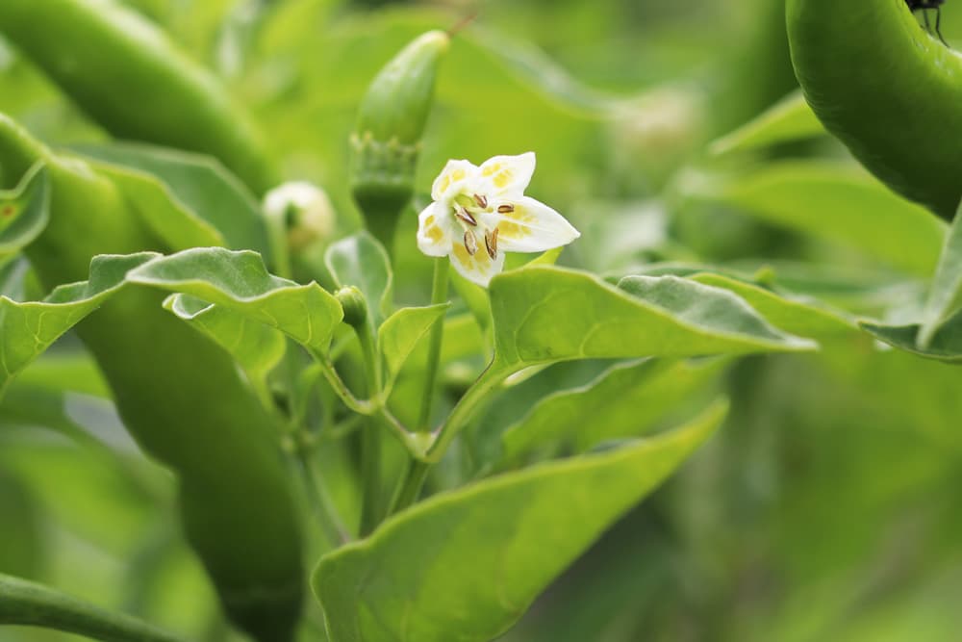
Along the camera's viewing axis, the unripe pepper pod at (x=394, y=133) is 0.259m out.
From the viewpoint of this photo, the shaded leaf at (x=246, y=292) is 0.222m away.
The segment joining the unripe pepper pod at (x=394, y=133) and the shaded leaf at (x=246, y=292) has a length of 0.048m.
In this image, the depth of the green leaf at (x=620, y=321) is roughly 0.216m.
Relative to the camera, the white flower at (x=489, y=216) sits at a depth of 0.238m.
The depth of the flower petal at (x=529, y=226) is 0.240m.
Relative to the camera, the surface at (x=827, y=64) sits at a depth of 0.227m.
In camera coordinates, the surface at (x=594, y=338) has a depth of 0.221m.
